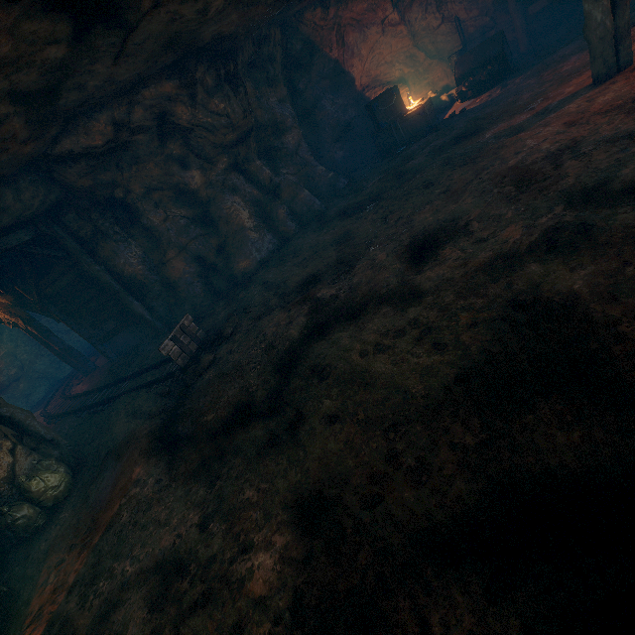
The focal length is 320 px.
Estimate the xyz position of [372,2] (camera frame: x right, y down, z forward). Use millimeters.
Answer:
(1988, -11371, 11461)

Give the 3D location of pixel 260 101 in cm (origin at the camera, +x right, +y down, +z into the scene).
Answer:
(-179, -677, 996)

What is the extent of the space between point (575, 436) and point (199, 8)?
720 centimetres

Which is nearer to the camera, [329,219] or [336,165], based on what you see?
[329,219]

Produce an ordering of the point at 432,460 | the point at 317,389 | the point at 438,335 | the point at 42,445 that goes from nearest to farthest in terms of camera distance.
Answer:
the point at 432,460, the point at 438,335, the point at 317,389, the point at 42,445

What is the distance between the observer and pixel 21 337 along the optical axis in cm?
1455

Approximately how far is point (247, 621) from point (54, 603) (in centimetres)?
299

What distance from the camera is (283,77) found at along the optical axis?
10961 mm

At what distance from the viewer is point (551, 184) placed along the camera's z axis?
4.24 meters

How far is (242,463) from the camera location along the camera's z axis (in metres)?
3.60

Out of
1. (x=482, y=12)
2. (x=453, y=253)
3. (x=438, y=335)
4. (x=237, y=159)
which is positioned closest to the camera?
(x=438, y=335)

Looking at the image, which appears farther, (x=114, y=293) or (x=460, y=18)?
(x=460, y=18)

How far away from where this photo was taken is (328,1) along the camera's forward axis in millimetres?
10492

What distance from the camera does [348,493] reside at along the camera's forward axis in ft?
8.44

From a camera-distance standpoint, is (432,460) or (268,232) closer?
(432,460)

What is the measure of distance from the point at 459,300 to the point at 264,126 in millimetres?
9683

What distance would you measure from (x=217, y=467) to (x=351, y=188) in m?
9.90

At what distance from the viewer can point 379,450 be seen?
8.86 feet

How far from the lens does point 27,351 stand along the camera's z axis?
14.6 metres

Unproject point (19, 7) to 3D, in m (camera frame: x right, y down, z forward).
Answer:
(-3.15, -3.27, 3.35)

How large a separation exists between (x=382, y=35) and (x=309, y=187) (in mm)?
7121

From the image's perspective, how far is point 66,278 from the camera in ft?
31.0

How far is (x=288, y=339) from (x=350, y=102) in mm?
13156
